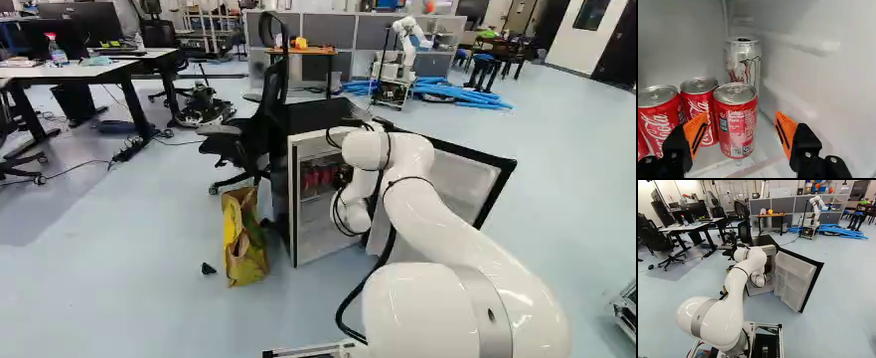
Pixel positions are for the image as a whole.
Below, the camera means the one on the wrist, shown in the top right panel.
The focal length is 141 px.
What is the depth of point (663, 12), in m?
0.29
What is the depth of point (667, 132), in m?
0.18
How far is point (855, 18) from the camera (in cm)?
11.9
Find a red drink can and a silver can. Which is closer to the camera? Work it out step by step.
Red drink can: at (735, 123), depth ≈ 17.6 cm
Silver can: at (744, 64), depth ≈ 21.7 cm
Depths: 17.6 < 21.7
Answer: red drink can
